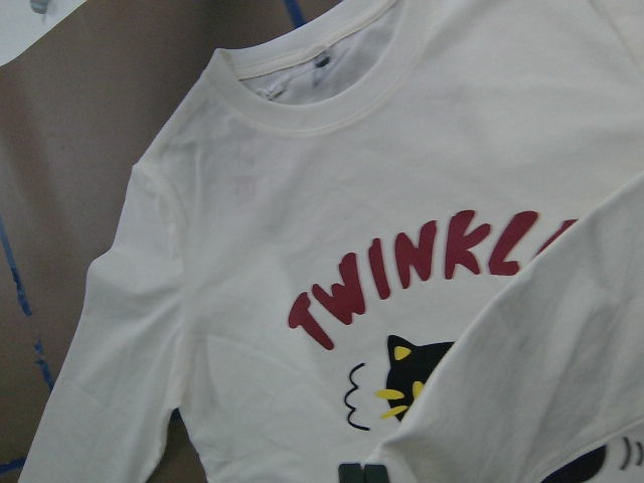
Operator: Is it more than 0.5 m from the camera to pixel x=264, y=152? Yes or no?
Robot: no
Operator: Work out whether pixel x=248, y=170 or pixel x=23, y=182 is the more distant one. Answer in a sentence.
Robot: I'd go with pixel x=23, y=182.
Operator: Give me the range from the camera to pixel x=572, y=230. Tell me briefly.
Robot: 0.220 m, roughly.
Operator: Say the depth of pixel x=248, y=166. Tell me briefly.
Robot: 0.393 m or so.
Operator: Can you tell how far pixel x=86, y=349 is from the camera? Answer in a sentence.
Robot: I'd say 0.461 m.
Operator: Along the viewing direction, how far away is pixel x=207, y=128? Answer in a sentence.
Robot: I'd estimate 0.406 m.
